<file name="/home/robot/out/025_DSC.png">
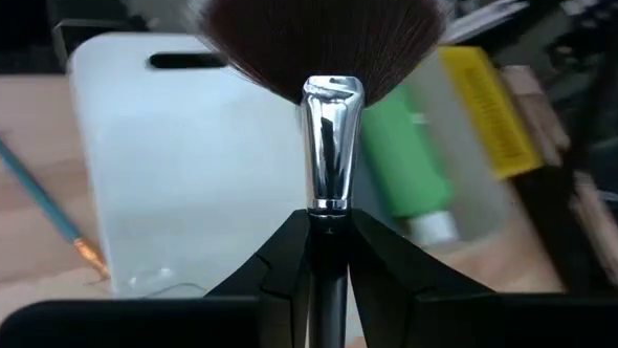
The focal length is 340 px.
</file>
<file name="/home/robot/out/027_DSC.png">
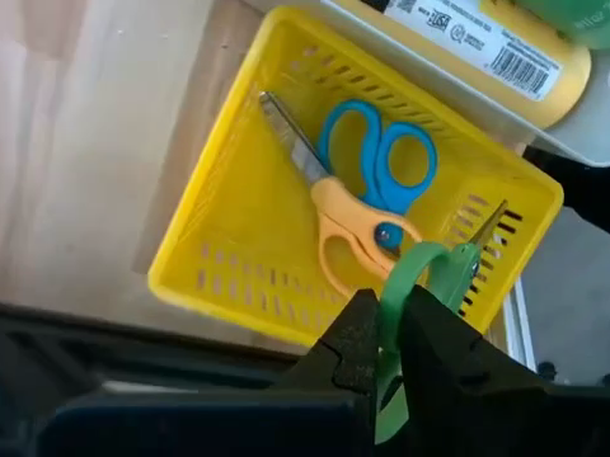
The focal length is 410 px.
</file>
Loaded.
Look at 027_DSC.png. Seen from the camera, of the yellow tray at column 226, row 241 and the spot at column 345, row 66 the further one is the yellow tray at column 226, row 241.
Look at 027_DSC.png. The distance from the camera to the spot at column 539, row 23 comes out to 163 mm.
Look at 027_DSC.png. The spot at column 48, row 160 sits 185 mm from the camera.
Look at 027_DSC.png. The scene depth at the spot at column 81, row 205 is 193 mm.
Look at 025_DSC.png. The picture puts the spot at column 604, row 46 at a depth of 339 mm.
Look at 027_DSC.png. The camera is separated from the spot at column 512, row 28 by 159 mm.
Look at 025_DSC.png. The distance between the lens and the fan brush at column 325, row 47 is 95 mm.
